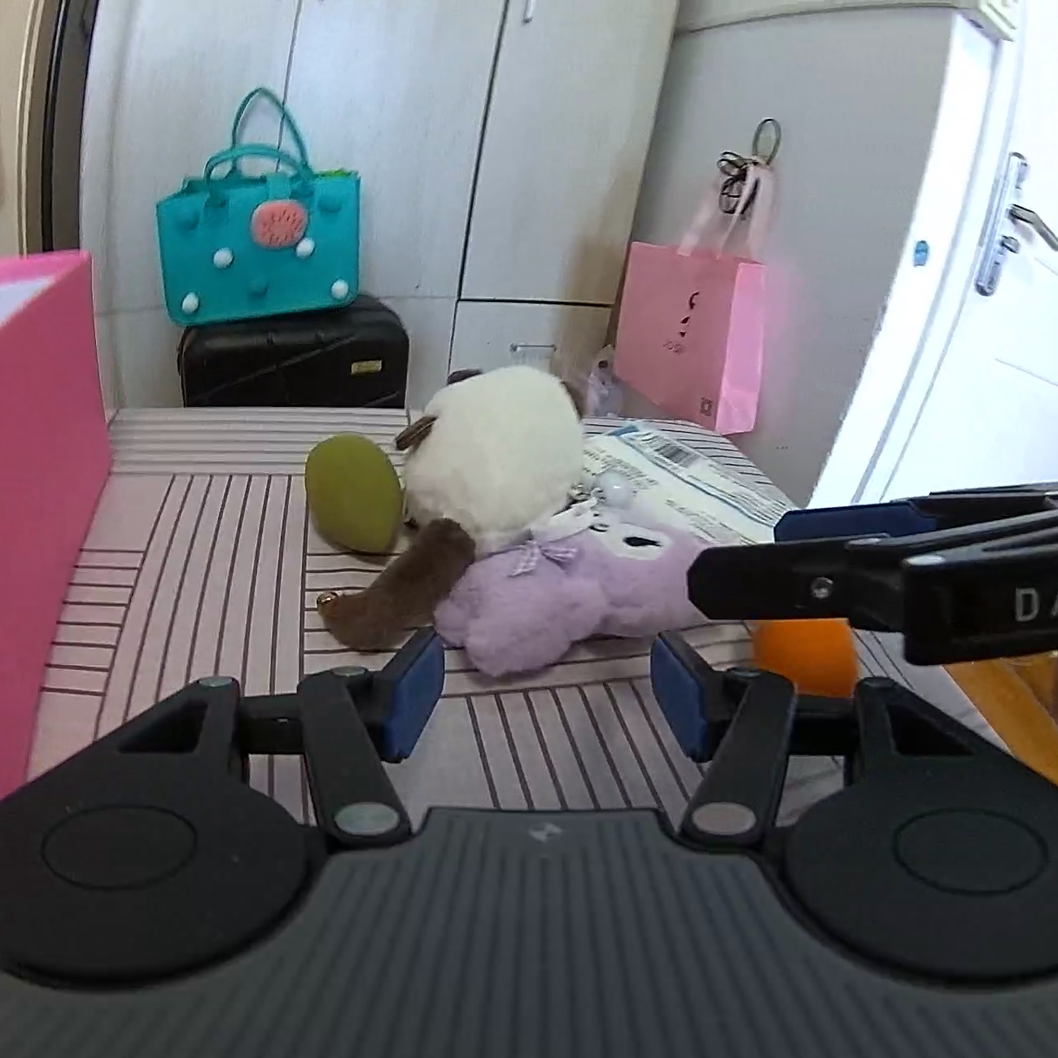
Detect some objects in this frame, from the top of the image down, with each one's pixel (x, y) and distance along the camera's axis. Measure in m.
- teal handbag: [261, 233], 0.710 m
- pink paper bag: [689, 338], 0.908 m
- black suitcase: [356, 355], 0.852 m
- white brown plush toy: [494, 455], 0.226 m
- green fruit: [354, 491], 0.235 m
- purple plush toy: [520, 609], 0.194 m
- orange fruit: [819, 656], 0.204 m

